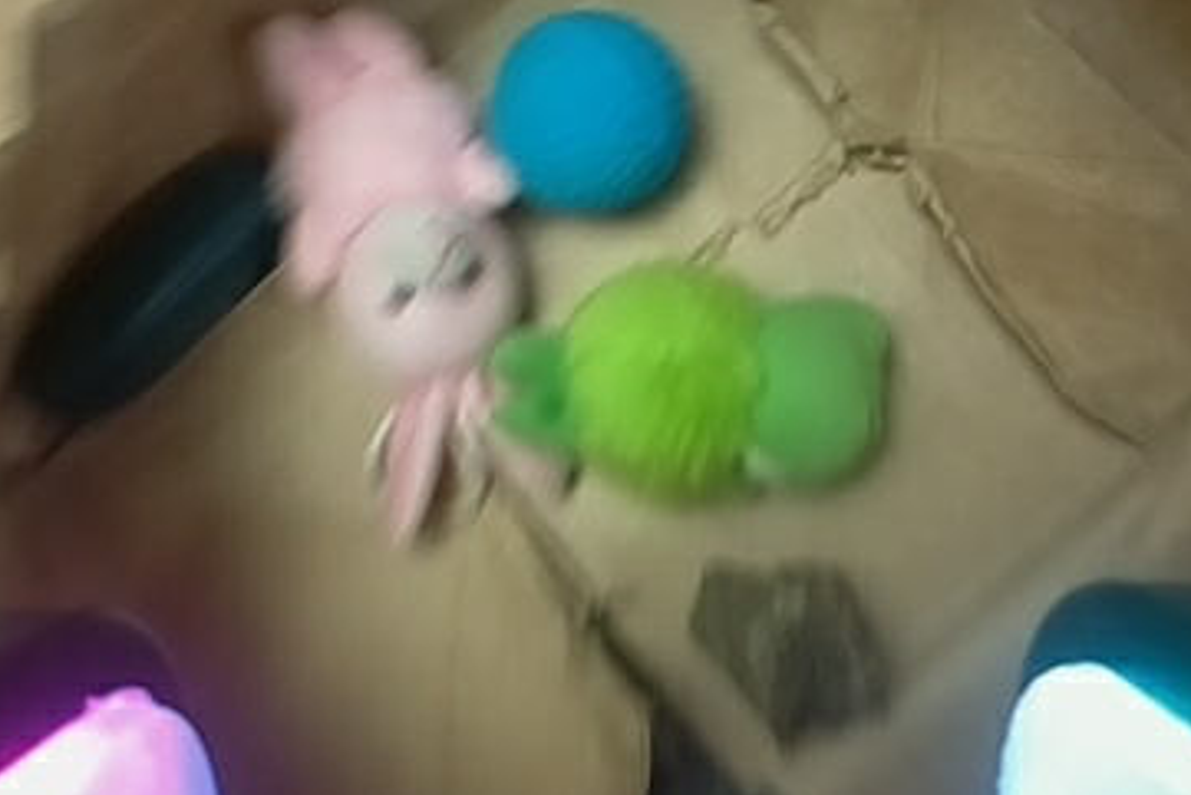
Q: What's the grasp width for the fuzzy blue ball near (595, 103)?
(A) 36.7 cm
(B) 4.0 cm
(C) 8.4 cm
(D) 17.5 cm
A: B
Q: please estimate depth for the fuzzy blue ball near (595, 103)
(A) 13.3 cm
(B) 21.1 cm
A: B
